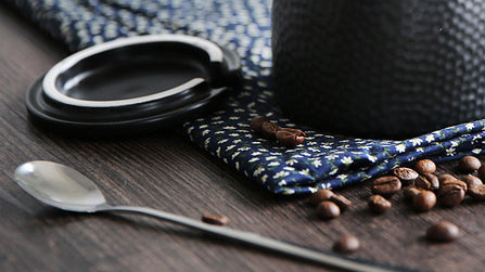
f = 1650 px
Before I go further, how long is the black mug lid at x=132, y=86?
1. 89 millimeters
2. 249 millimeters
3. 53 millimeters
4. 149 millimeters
1
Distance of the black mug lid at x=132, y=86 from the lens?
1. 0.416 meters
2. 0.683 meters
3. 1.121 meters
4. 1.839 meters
2
